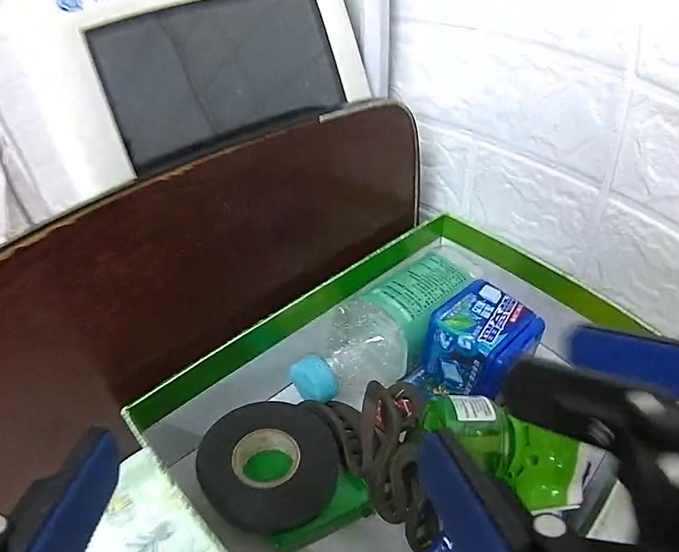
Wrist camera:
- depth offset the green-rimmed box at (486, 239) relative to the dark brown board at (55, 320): 0.162 m
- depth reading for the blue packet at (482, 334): 0.241 m
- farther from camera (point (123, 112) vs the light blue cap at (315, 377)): The light blue cap at (315, 377)
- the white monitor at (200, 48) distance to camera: 0.222 m
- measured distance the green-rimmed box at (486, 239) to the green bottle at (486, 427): 0.190 m
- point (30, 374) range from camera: 0.168 m
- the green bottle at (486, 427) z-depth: 0.174 m
